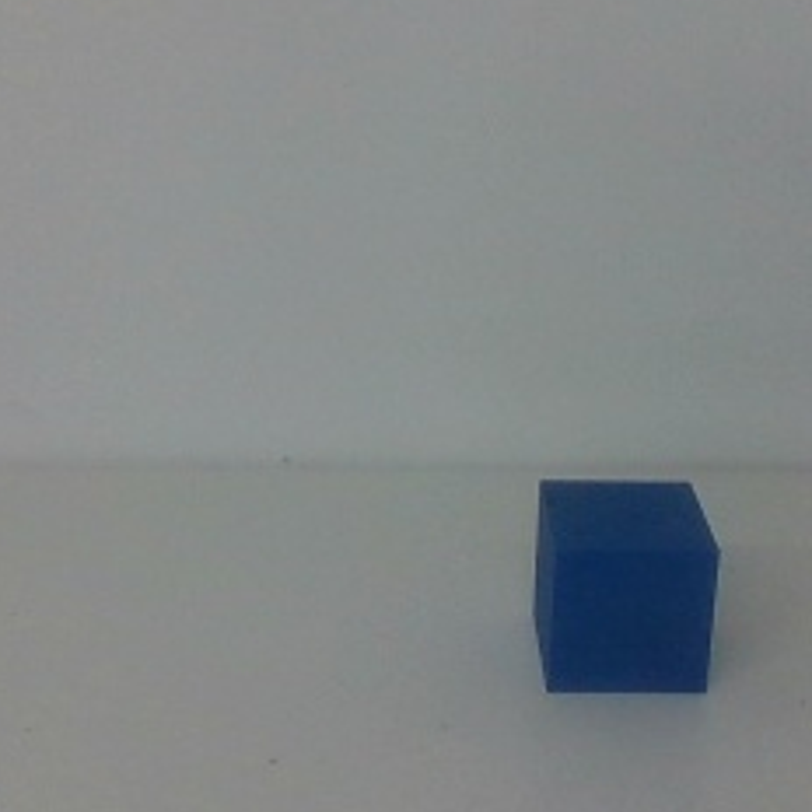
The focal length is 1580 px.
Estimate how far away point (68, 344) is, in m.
0.643
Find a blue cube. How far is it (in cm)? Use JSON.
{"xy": [624, 544], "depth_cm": 48.4}
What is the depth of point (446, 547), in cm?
59.9
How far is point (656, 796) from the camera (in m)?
0.454
